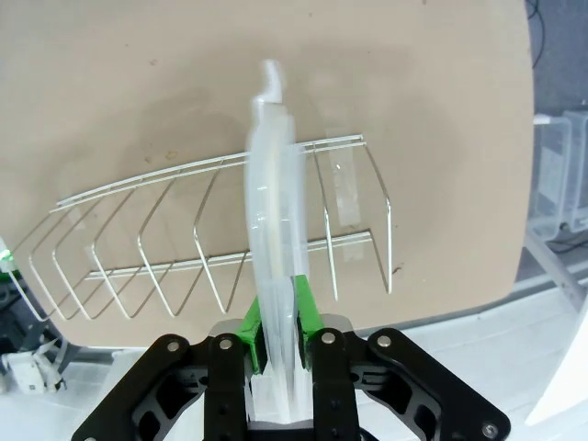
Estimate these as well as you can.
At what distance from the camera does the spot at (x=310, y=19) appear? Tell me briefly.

Along the camera's viewing axis, the spot at (x=310, y=19) is 21 centimetres out.

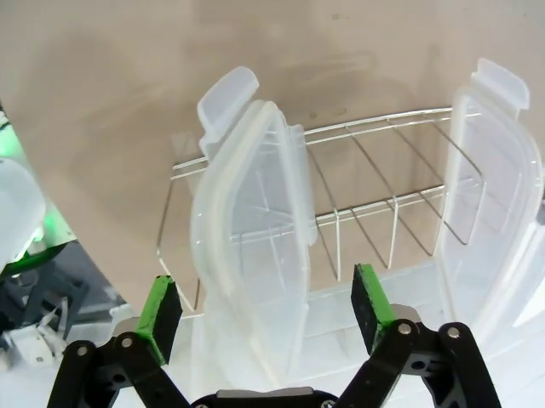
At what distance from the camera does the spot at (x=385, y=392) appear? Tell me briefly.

Along the camera's viewing axis, the spot at (x=385, y=392) is 7 centimetres out.

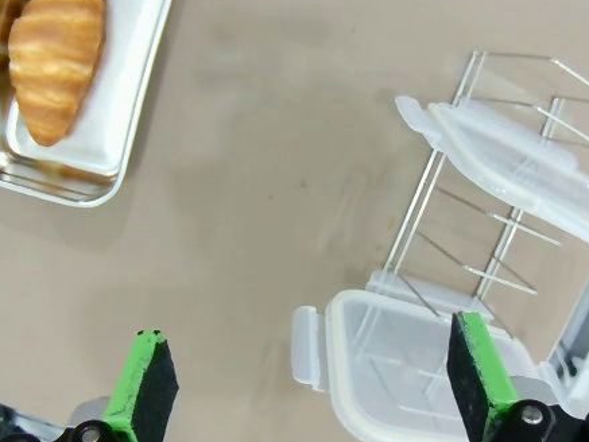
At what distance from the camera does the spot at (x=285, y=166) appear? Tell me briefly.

Along the camera's viewing axis, the spot at (x=285, y=166) is 36 centimetres out.

